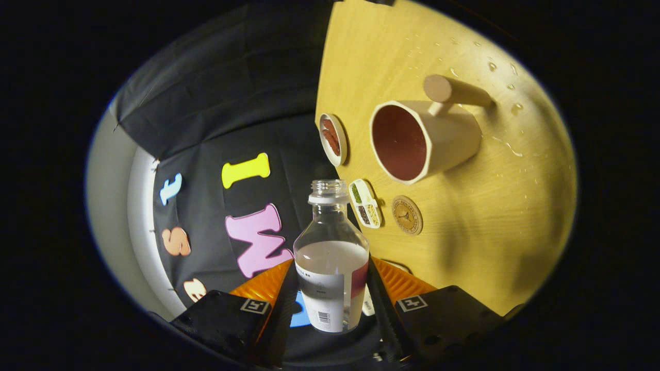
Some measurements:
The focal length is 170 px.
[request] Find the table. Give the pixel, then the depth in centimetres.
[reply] [464, 247], 18.0 cm
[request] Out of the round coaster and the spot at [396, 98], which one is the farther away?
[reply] That would be the round coaster.
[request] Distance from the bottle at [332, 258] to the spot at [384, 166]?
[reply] Best guess: 10.8 cm.
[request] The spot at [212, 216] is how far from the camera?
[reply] It's 70.4 cm away.
